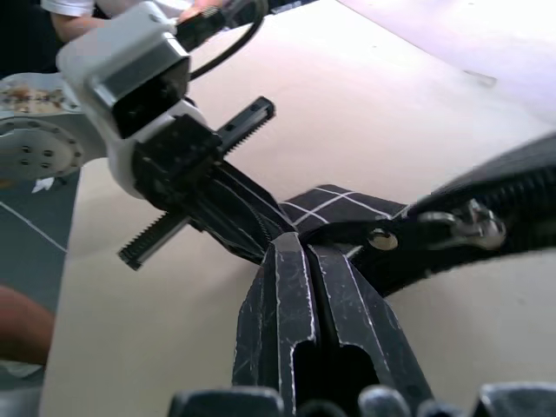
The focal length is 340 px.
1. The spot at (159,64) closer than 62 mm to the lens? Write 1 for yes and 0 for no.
0
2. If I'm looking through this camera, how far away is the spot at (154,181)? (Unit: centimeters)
About 16.2 cm.
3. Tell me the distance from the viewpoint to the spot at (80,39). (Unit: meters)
Approximately 0.136 m.
